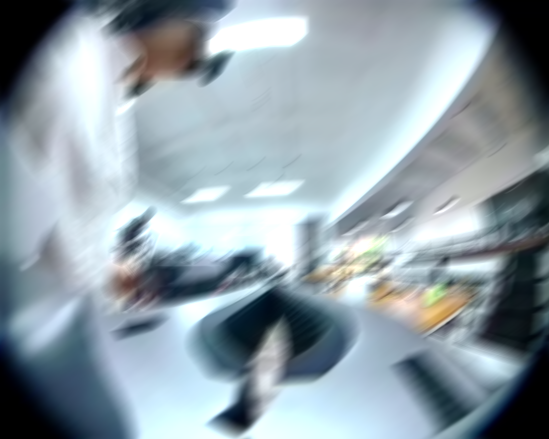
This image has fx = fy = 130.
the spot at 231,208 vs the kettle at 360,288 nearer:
the kettle at 360,288
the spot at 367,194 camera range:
7ft
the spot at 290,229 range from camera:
14ft
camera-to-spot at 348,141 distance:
8ft
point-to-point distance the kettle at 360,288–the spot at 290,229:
13ft
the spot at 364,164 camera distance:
7ft
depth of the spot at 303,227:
19ft
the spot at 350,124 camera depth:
7ft
